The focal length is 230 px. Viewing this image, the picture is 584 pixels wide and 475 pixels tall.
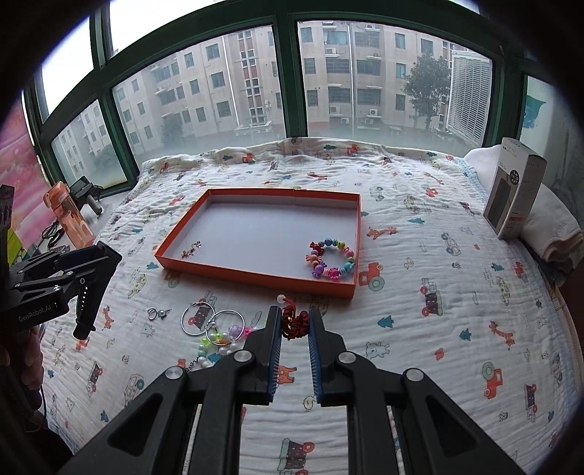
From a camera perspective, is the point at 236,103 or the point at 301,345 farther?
the point at 236,103

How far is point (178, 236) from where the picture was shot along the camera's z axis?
0.359 metres

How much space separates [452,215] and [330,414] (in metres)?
0.387

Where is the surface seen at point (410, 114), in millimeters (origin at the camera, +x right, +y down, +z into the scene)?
(315, -374, 461)

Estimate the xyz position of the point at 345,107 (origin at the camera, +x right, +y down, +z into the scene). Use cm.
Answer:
(13.5, -37.4, 48.1)

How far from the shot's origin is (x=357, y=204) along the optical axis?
0.359m

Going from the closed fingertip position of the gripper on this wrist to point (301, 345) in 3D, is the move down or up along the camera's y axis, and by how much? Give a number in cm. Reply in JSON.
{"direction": "down", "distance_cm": 6.2}

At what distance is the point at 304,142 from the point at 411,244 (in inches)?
14.59

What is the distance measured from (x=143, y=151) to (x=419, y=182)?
2.768 ft

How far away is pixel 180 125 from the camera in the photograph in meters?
0.540

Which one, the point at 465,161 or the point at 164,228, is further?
the point at 465,161

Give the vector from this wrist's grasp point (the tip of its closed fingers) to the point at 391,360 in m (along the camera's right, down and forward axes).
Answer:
(0.100, 0.074, 0.068)

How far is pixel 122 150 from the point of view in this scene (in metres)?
0.551

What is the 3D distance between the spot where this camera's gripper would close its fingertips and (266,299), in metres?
0.147

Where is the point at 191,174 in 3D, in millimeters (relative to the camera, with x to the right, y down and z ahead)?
(-283, -216, 548)

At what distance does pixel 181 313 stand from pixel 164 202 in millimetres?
339

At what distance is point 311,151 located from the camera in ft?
1.712

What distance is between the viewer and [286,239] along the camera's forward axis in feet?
1.117

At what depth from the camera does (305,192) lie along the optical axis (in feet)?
1.260

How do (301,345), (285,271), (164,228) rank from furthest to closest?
(164,228)
(285,271)
(301,345)

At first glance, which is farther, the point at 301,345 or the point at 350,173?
the point at 350,173

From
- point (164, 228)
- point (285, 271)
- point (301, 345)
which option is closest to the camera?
point (301, 345)

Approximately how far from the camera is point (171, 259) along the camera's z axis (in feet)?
0.966

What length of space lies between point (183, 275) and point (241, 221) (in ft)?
0.447

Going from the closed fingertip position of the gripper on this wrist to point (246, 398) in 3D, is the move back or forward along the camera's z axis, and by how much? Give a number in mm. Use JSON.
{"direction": "back", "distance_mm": 68}

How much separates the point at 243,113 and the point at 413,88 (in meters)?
0.465

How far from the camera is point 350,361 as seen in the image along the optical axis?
73 millimetres
